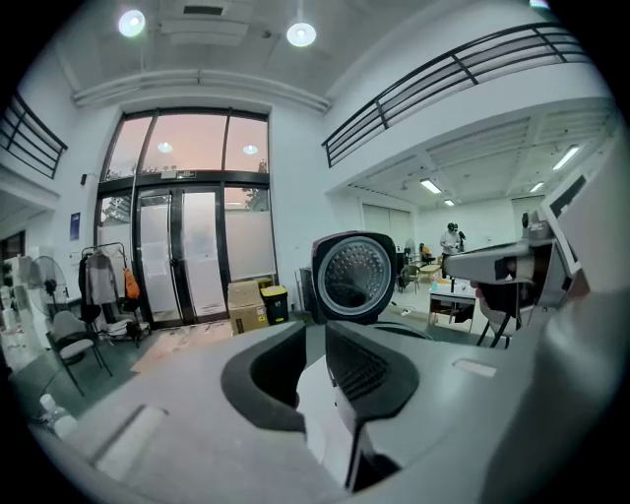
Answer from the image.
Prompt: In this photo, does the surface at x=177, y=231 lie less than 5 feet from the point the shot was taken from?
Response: no

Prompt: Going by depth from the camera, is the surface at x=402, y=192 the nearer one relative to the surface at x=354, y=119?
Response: no

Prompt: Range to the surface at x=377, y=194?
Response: 13.9 feet

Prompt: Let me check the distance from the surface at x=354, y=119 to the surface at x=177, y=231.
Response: 12.7 feet

